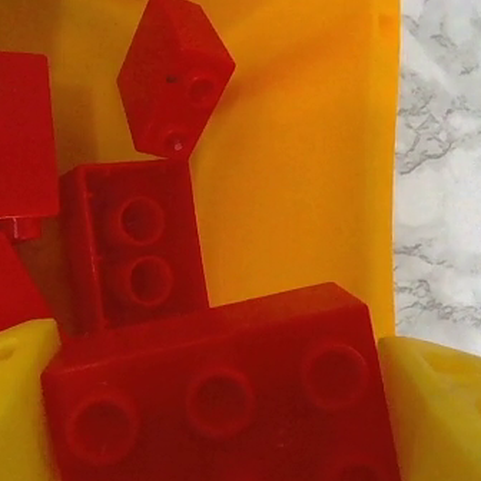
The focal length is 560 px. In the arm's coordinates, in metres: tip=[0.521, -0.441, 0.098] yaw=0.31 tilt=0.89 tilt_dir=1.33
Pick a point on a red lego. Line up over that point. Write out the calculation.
Red lego: at (238, 417)
Where the gripper would land: (227, 361)
Error right in the image ≈ -0.007 m
Error up in the image ≈ -0.006 m
Image right, in the arm's axes = (cos(yaw), sin(yaw)) = (cos(0.31), sin(0.31)) = (0.952, 0.305)
Image up, in the arm's axes = (-sin(yaw), cos(yaw)) = (-0.305, 0.952)
Move = error right * image right + error up * image up = -0.007 * (0.952, 0.305) + (-0.006) * (-0.305, 0.952) = (-0.005, -0.008) m
Goal = tip + move = (0.521, -0.441) + (-0.005, -0.008) = (0.516, -0.449) m
Distance to move = sqrt((-0.005)^2 + (-0.008)^2) = 0.009 m
Already lined up (within 0.02 m)? 0.009 < 0.02, so yes
